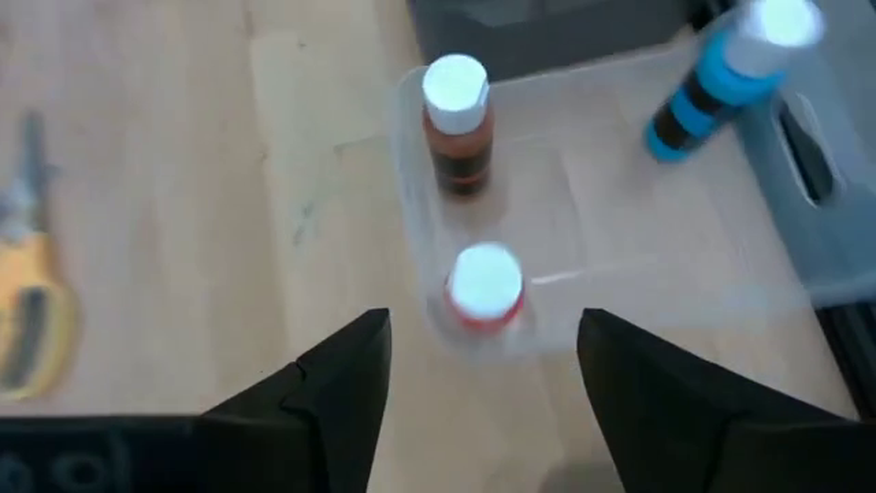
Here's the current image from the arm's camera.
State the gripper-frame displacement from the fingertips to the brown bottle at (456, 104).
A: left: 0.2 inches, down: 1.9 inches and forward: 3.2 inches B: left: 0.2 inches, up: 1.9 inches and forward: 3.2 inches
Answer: B
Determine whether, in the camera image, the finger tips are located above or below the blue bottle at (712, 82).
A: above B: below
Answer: B
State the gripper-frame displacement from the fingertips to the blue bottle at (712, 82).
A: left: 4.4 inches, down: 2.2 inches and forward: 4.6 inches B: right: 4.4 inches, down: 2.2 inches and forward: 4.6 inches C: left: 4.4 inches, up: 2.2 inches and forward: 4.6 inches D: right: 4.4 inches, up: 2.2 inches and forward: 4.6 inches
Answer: D
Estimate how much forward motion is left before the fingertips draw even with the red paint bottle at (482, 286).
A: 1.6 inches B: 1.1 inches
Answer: A
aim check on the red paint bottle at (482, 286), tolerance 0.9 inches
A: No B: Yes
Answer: B
